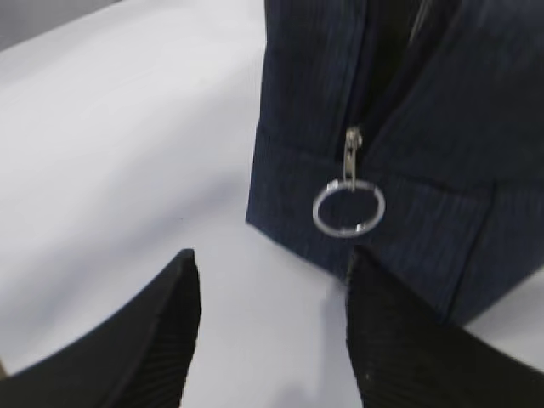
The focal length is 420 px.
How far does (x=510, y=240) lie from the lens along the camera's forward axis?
0.177m

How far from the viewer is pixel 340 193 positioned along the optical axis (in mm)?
206

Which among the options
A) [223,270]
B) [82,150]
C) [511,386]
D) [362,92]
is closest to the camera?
[511,386]

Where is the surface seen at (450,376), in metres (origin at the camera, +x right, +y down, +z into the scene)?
(0.026, 0.028, 0.062)

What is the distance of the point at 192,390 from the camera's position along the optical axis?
213mm

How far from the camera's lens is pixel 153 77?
55.4cm

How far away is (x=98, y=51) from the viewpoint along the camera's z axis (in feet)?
2.209

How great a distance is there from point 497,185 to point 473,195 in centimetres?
1.0

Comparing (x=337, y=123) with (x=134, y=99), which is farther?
(x=134, y=99)

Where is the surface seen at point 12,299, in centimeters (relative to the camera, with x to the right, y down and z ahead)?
(-17.8, 7.5, 28.6)

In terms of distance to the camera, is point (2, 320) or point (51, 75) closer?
point (2, 320)

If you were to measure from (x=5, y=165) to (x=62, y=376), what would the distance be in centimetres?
45.5

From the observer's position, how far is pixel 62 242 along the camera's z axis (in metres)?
0.324

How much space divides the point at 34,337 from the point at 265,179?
173mm

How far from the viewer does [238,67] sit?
529mm

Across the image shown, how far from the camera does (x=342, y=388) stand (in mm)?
201

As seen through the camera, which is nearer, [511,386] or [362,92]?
[511,386]

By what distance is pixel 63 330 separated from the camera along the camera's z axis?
0.258m

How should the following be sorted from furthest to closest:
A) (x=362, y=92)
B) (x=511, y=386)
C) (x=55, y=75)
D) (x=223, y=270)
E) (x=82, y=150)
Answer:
1. (x=55, y=75)
2. (x=82, y=150)
3. (x=223, y=270)
4. (x=362, y=92)
5. (x=511, y=386)

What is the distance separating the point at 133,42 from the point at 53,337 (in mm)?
544

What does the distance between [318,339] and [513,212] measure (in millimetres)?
114

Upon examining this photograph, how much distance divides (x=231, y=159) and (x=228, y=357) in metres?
0.192

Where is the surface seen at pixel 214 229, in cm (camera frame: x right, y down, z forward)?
(-4.3, 3.0, 30.4)
